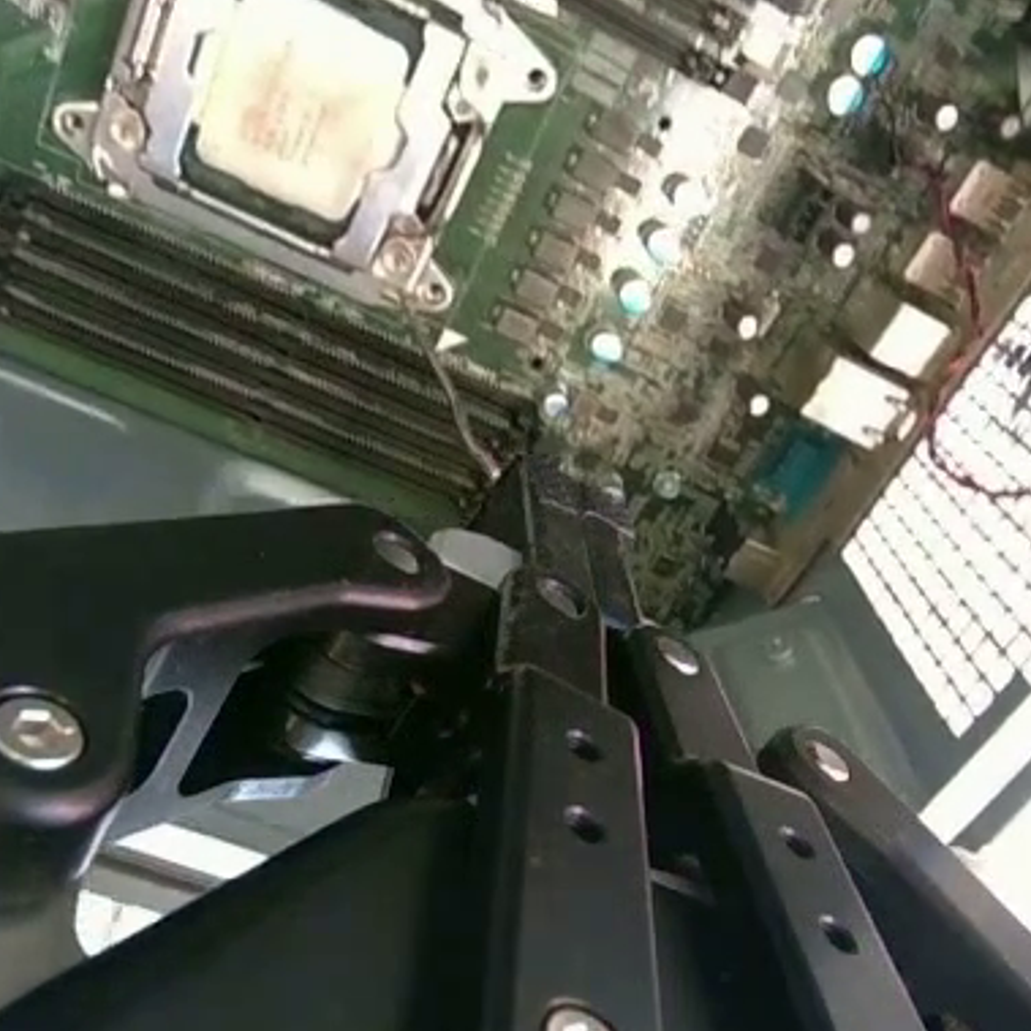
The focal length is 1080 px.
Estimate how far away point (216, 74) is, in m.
0.241
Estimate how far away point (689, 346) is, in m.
0.284
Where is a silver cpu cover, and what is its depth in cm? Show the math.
Location: (308, 88)
Edges: (128, 9), (468, 175)
Span in the image = √((468 − 128)² + (175 − 9)²) = 378 px
Real span ≈ 8.3 cm
Depth = focal length × real span / span in the image = 1080 × 8.3 / 378 = 23.7 cm
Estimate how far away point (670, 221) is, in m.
0.266
